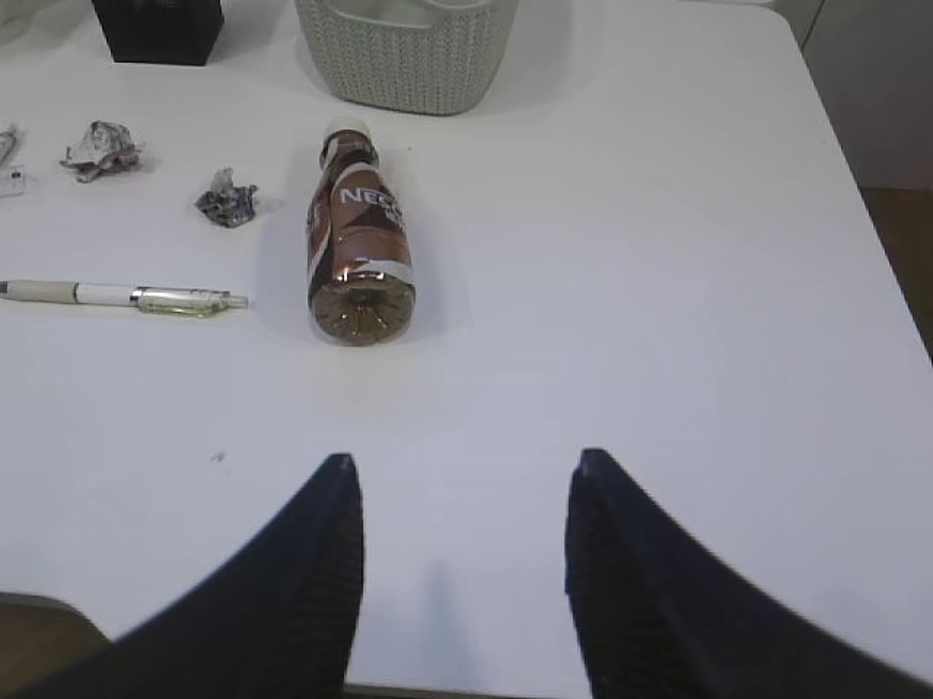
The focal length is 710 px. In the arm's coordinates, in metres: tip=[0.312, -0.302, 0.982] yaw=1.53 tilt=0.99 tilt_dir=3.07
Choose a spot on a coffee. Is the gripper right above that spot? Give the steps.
Coffee: at (357, 238)
Spot straight below the gripper: (432, 655)
Gap right in the picture: about -0.042 m
Gap up in the picture: about 0.196 m
Picture right, in the arm's axes = (cos(yaw), sin(yaw)) = (cos(1.53), sin(1.53)) = (0.041, 0.999)
Picture up, in the arm's axes = (-sin(yaw), cos(yaw)) = (-0.999, 0.041)
Move = gap right * picture right + gap up * picture up = -0.042 * (0.041, 0.999) + 0.196 * (-0.999, 0.041) = (-0.198, -0.034) m
New position = tip + move = (0.312, -0.302) + (-0.198, -0.034) = (0.114, -0.336) m
Distance to move = sqrt((-0.198)^2 + (-0.034)^2) = 0.201 m
Lined up (within 0.02 m)? 0.201 >= 0.02, so no
